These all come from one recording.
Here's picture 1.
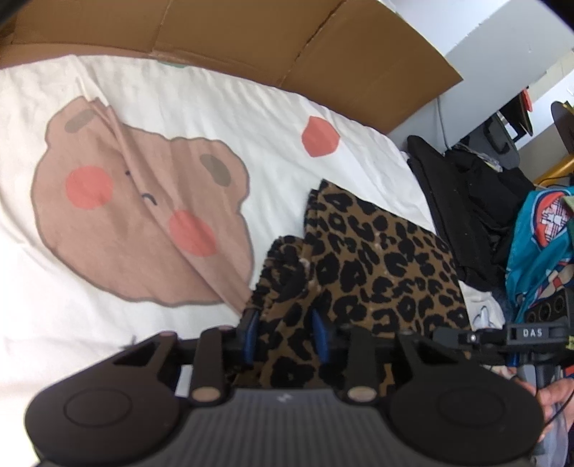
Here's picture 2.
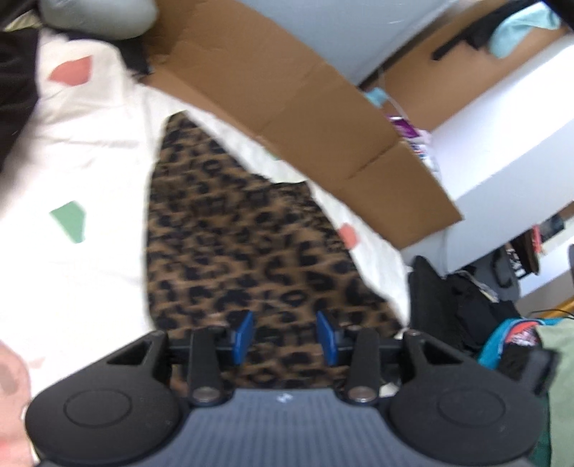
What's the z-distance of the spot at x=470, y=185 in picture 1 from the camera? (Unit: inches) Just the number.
18.7
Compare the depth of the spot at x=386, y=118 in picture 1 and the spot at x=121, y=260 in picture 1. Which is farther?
spot at x=386, y=118 in picture 1
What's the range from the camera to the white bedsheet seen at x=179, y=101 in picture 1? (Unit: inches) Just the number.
8.7
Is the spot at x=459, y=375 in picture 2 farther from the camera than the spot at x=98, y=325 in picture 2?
no
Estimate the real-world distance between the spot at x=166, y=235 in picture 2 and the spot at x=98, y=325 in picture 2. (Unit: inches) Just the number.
4.8
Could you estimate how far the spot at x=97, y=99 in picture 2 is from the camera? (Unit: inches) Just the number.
10.3
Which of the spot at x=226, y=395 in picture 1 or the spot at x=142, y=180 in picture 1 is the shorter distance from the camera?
spot at x=226, y=395 in picture 1
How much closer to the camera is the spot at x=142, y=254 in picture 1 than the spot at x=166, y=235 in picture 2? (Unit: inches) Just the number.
5.0
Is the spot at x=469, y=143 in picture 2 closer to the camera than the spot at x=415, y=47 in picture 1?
no
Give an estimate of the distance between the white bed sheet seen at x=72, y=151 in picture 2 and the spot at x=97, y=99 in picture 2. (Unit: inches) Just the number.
3.8
